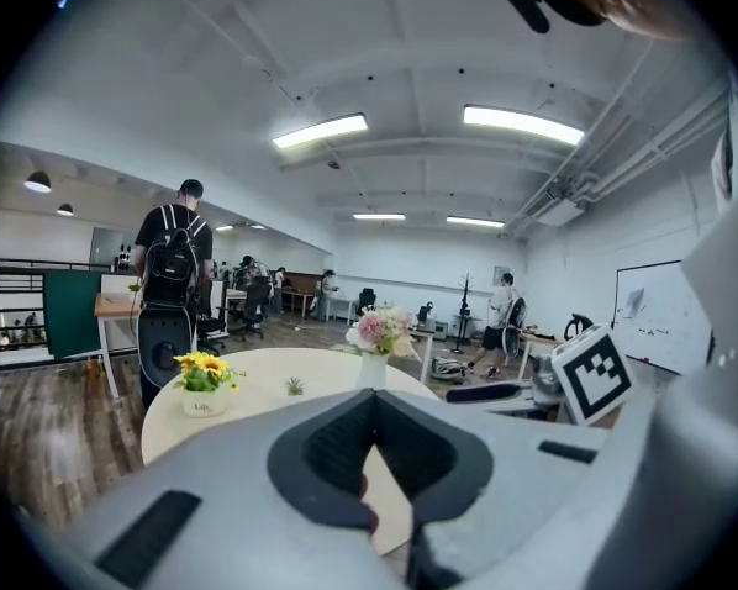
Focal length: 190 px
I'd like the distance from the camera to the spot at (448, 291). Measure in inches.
179.4
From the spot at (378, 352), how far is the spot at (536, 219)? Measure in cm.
419.8
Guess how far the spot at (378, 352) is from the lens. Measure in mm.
432
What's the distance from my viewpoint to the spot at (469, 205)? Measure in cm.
358.2
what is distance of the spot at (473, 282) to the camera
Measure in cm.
438.6
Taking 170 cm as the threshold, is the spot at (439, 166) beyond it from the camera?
Yes.
